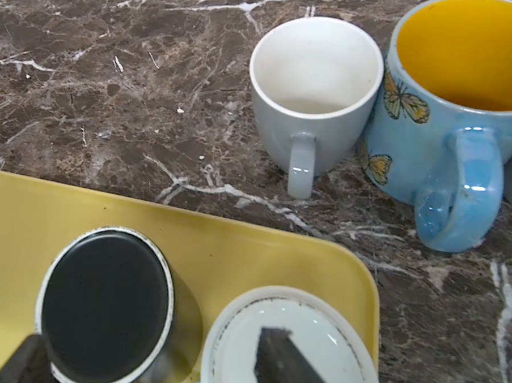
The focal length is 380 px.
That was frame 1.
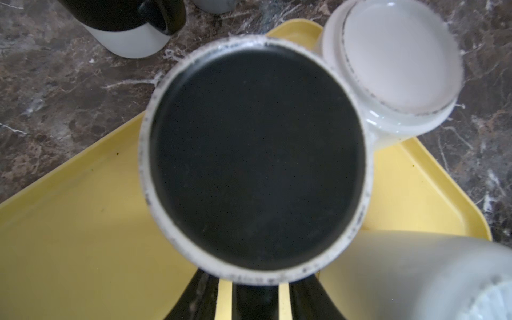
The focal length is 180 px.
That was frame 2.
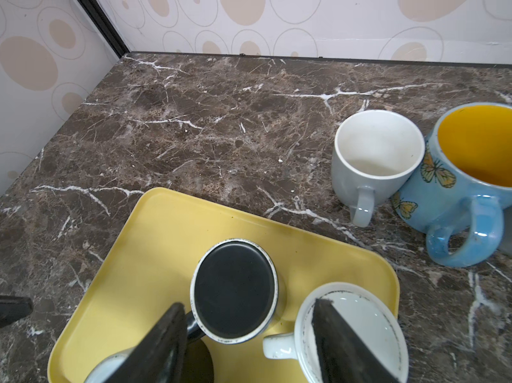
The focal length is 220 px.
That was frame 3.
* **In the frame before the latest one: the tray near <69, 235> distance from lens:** 13.0 cm
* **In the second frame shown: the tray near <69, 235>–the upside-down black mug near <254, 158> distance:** 16.0 cm
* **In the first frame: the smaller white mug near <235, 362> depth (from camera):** 20.5 cm
